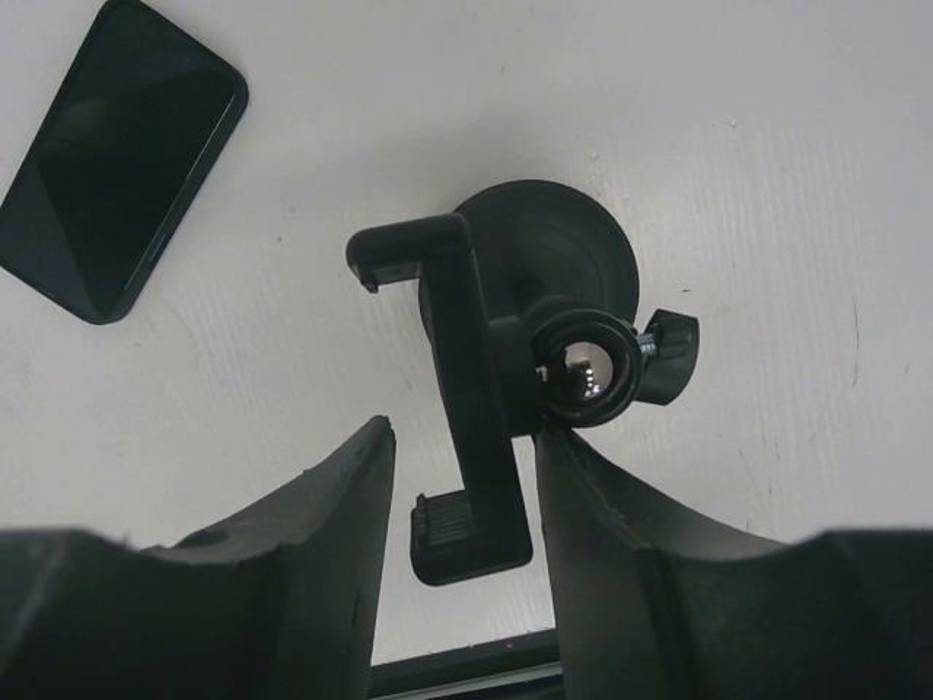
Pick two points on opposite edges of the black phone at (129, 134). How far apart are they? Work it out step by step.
Actual size ≈ 15.1 cm
Endpoints: (40, 290), (187, 33)
Apparent size = sqrt((187 - 40)^2 + (290 - 33)^2) = 296 px
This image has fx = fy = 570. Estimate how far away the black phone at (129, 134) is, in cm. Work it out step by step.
Distance from the camera = focal length * actual size / apparent size = 570 * 15.1 / 296 = 29.1 cm
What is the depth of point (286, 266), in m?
0.297
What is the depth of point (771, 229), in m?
0.290
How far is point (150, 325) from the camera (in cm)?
30.5
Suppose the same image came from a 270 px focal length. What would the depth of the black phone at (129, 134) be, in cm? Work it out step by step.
Distance from the camera = focal length * actual size / apparent size = 270 * 15.1 / 296 = 13.8 cm
